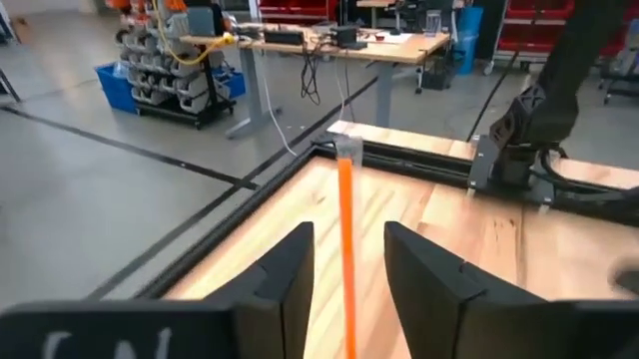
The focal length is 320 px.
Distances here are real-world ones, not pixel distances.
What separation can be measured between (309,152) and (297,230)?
0.579 m

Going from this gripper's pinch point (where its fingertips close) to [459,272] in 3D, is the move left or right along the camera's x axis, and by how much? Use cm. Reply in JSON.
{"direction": "right", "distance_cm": 1.9}

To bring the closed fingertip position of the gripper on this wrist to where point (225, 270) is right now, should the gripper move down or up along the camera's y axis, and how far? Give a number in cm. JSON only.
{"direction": "down", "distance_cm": 9.9}

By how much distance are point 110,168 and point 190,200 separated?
2.879 feet

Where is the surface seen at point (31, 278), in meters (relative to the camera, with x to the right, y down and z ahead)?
(-1.420, 0.470, 1.565)

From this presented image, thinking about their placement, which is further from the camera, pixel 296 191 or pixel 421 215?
pixel 296 191

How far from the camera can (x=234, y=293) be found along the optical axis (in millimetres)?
62

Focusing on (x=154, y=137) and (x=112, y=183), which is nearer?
(x=112, y=183)

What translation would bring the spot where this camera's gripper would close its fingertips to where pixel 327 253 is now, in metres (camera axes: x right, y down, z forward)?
(-0.002, 0.080, 0.342)

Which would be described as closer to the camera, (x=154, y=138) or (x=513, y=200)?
(x=513, y=200)

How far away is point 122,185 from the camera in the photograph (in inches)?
87.72

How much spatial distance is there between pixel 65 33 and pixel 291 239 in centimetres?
727.2

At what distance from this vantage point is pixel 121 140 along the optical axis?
2832 mm

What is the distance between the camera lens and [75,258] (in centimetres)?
166.6

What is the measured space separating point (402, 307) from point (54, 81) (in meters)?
5.386

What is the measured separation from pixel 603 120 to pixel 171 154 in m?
3.628

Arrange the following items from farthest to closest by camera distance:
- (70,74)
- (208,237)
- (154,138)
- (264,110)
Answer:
(70,74) → (264,110) → (154,138) → (208,237)

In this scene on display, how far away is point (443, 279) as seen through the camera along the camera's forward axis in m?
0.066

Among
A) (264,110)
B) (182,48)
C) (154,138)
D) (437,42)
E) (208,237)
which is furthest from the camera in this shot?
(264,110)

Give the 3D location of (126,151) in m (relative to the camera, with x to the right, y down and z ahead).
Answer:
(-1.616, -0.261, 2.651)

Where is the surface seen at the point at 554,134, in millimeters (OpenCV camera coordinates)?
(328, -69, 452)

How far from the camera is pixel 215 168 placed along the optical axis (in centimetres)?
237.9

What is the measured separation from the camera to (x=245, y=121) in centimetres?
302.5

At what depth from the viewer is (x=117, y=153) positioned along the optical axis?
8.602ft

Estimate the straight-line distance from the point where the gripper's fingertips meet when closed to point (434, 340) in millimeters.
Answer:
45

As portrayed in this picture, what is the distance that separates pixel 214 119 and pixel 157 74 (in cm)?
61.1

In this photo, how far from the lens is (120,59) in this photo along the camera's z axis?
2.982 m
